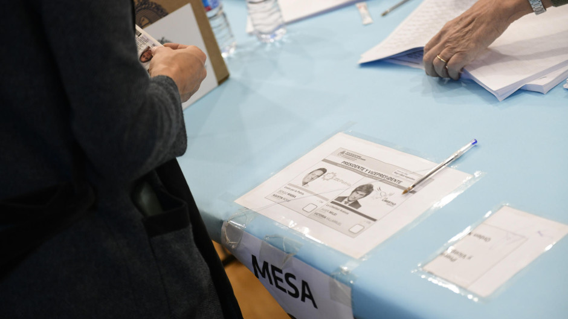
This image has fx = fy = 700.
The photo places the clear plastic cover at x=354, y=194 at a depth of 97.8 cm.
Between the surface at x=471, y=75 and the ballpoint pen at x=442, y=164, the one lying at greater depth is the surface at x=471, y=75.
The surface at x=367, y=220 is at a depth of 92.7 cm.
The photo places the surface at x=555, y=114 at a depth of 103.5 cm.
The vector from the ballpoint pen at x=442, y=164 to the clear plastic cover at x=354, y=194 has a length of 13.0 cm.
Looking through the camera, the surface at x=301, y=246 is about 92.7 cm away.
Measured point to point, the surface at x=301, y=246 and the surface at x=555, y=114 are 43.2 cm apart.
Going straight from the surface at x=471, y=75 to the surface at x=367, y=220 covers 38.3 cm.
